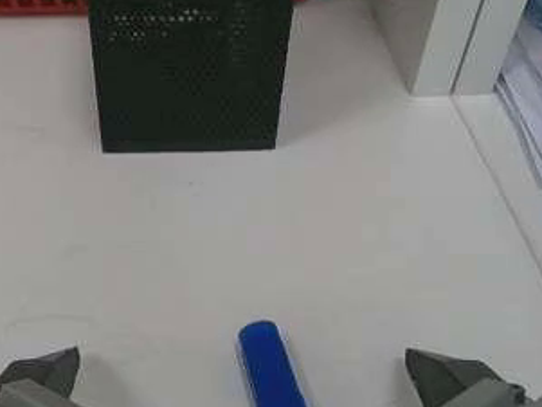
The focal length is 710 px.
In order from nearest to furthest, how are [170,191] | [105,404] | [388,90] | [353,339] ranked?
[105,404] < [353,339] < [170,191] < [388,90]

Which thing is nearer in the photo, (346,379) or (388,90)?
(346,379)

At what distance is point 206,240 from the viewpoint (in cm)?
25.7

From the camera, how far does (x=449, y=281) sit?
255 mm

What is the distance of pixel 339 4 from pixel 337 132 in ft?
0.338

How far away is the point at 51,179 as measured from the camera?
271 millimetres

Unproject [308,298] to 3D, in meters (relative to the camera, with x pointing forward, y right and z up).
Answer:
(0.245, 0.013, -0.033)

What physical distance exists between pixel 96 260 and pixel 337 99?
0.135 metres

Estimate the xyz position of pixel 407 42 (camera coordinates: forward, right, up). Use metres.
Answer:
(0.326, 0.062, 0.073)

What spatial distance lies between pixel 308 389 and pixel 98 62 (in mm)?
136

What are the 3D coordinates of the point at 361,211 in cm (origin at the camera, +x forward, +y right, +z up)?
(27.4, 3.4, -0.3)

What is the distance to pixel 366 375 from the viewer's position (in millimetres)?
226

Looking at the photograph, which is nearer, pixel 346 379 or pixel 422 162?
pixel 346 379

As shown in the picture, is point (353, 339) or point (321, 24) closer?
point (353, 339)

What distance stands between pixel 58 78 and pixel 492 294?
8.07 inches

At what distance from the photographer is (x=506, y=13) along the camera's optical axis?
300mm

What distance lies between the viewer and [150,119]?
275 millimetres

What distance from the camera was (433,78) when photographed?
32.1cm

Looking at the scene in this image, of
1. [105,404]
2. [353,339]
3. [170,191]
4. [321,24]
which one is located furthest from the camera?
[321,24]

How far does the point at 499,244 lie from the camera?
0.269 m

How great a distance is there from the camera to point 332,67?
1.103ft

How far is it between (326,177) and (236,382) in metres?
0.099

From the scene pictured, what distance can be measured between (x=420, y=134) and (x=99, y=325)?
161 millimetres
